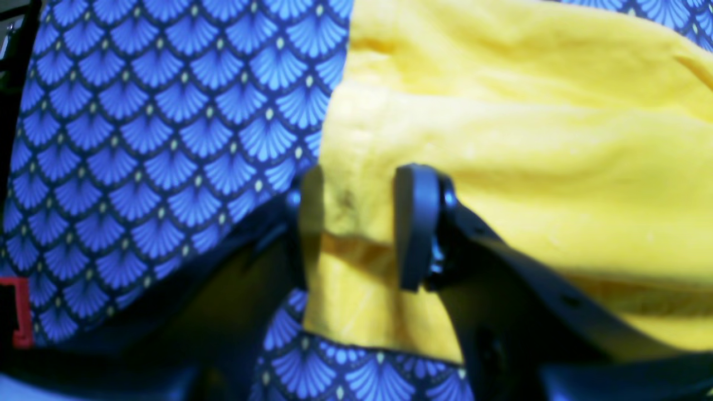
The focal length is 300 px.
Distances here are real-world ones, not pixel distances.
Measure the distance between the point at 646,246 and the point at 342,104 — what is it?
0.14 metres

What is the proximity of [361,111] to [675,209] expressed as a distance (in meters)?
0.14

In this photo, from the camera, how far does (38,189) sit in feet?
0.61

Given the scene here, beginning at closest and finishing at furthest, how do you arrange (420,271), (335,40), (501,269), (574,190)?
(501,269) < (420,271) < (574,190) < (335,40)

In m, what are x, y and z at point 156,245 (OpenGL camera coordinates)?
(-0.116, -0.023, -0.170)

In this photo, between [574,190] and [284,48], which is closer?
[574,190]

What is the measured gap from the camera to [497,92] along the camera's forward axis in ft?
0.48

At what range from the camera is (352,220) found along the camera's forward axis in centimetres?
13.8

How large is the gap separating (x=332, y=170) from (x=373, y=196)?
0.86 inches

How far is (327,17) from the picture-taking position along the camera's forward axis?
0.16 metres

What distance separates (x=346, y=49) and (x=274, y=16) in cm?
4.7

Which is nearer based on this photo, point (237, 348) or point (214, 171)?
point (237, 348)

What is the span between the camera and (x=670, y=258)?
0.387 feet

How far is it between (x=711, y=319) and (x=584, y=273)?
0.06 metres

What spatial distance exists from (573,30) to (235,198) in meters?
0.18

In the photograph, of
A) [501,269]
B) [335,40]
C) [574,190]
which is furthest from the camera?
[335,40]

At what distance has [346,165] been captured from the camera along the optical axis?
134 millimetres

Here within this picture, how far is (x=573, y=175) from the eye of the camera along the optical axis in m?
0.13

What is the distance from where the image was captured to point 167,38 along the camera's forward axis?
178 millimetres

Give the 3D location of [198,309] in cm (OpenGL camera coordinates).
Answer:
(-3.4, -2.2, -6.2)

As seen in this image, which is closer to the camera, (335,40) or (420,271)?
(420,271)

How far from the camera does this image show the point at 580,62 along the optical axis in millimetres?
139

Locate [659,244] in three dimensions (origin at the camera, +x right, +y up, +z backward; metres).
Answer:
(0.120, -0.016, -0.120)
